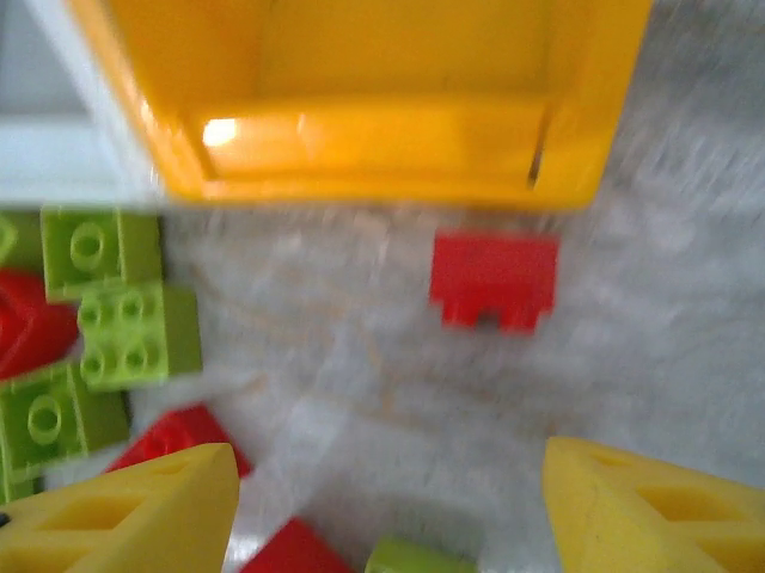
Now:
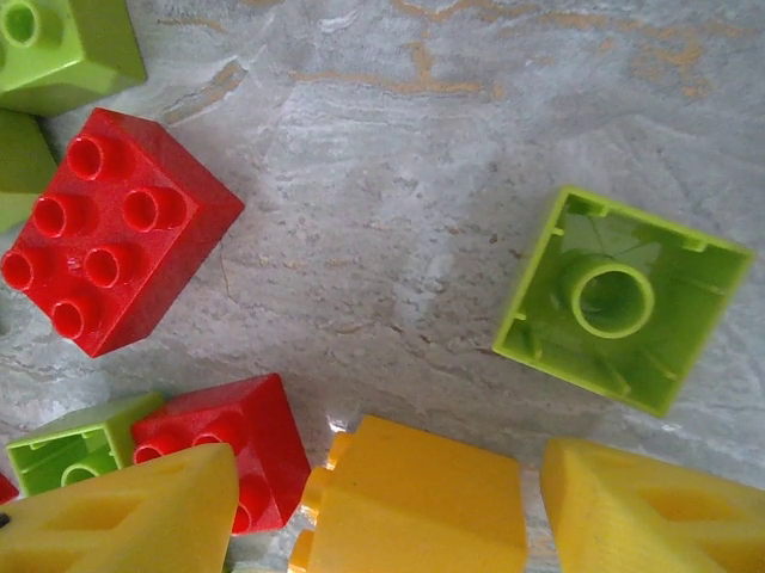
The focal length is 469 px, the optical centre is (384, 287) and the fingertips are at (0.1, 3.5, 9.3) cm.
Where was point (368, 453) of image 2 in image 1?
out of view
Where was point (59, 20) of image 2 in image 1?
[158, 353]
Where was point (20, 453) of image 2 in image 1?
out of view
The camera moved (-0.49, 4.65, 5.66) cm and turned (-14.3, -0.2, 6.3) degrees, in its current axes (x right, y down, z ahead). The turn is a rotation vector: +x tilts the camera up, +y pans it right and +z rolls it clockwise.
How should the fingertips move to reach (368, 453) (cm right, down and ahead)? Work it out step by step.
Same point in image 1: out of view, so can't triangulate
Depth by eye ≈ 10.2 cm
Right of the camera = (x − centre x) × depth ÷ focal length = (368 − 384) × 10.2 ÷ 469 = -0.3 cm
Down from the camera = (y − centre y) × depth ÷ focal length = (453 − 287) × 10.2 ÷ 469 = 3.6 cm
From the fingertips = (right, down, depth) − fingertips = (-0.3, 3.6, 10.2) − (0.1, 3.5, 9.3) = (-0.4, 0.1, 0.9) cm
Is that point where the fingertips would close? maybe
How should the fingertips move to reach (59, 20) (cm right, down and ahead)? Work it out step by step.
Same point in image 1: (158, 353)
Lens distortion: small
With the camera's turn undone = (158, 353) rotated by (14.3, 0.2, -6.3) degrees = (164, 260)
Shift in y = 260 − 20 = 240 px
Pixels from centre = 260 − 287 = -27 px
Depth = (focal length × move down − pixels from centre × move ahead) ÷ shift = (469 × 4.65 − (-27) × 5.66) ÷ 240 = (2180.85 − (-152.82)) ÷ 240 = 2333.67 ÷ 240 = 9.7 cm
Right of the camera = (x − centre x) × depth ÷ focal length = (59 − 384) × 9.7 ÷ 469 = -6.7 cm
Down from the camera = (y − centre y) × depth ÷ focal length = (20 − 287) × 9.7 ÷ 469 = -5.5 cm
From the fingertips = (right, down, depth) − fingertips = (-6.7, -5.5, 9.7) − (0.1, 3.5, 9.3) = (-6.8, -9.0, 0.4) cm
Is that point where the fingertips would close? no
